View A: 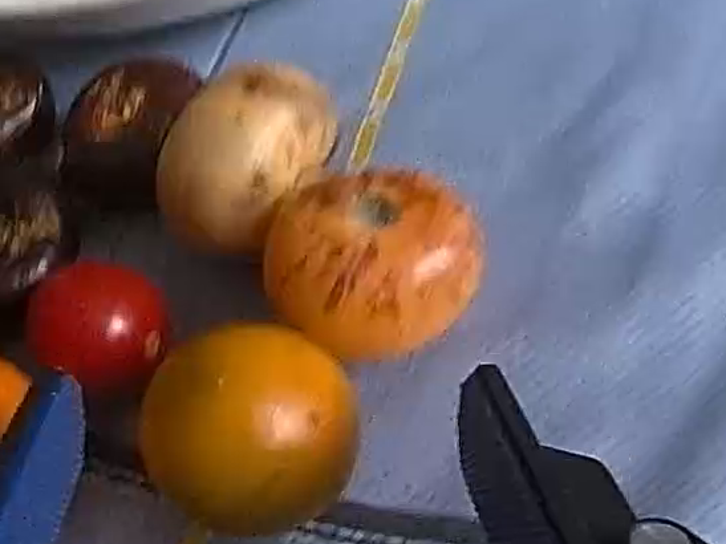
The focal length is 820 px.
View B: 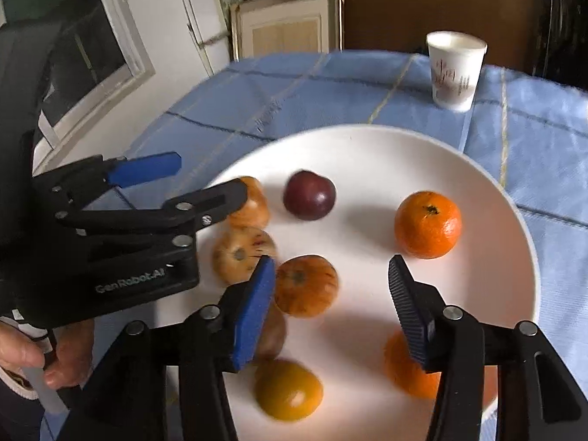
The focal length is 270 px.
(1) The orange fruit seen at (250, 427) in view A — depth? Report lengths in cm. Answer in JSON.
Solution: {"value_cm": 12.6}
